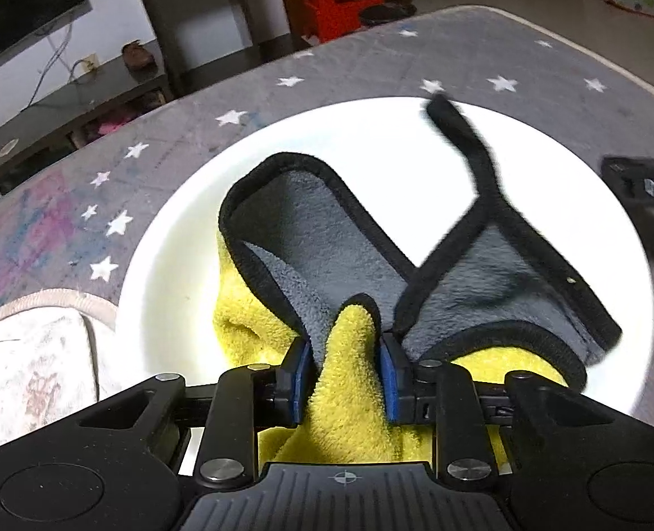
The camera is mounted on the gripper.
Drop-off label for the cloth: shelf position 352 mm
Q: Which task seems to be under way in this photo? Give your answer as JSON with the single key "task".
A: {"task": "handling a cloth on a plate with a gripper"}
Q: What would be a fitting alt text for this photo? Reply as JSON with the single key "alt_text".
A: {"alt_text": "A black gripper at a yellow and grey cloth with black edging on a round white plate, on a grey surface patterned with white stars"}
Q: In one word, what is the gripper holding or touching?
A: Cloth
Q: What's the length of the vector from point (520, 191) to point (350, 8)? Use centimeters.
A: 178.9 cm
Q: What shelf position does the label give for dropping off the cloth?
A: The label gives a shelf position of 352 mm.
Q: Need to know how much deeper the grey star-patterned table cover near (292, 70) is than the point near (404, 169). Use centimeters.
A: 12.8 cm
